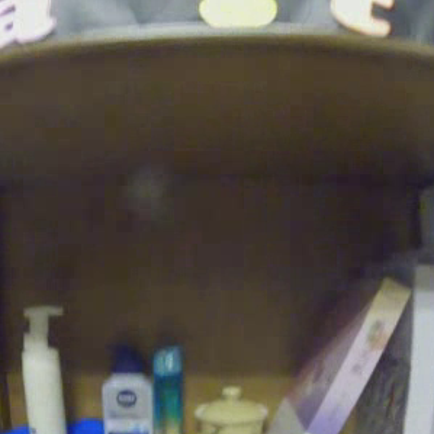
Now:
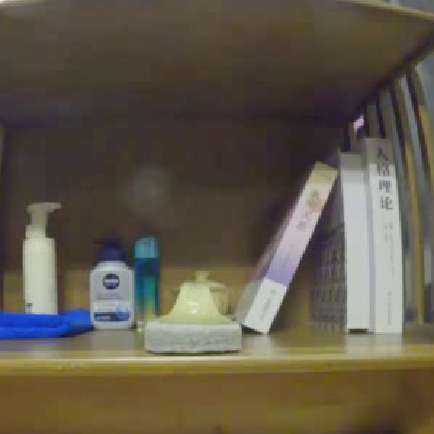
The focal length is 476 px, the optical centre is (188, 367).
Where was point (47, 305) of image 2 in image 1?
[53, 432]
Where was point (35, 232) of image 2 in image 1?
[35, 343]
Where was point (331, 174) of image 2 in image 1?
[401, 297]
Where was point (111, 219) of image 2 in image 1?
[126, 314]
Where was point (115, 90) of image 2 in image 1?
[122, 156]
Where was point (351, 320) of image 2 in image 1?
out of view
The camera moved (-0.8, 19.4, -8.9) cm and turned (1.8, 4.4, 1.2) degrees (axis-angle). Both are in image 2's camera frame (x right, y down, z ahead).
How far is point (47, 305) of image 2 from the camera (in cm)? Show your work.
Match in image 1: (53, 432)
Lens distortion: too large to triangulate
Depth ~ 60.2 cm
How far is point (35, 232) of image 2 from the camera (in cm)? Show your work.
Match in image 1: (35, 343)
Lens distortion: too large to triangulate
Depth ~ 59.3 cm
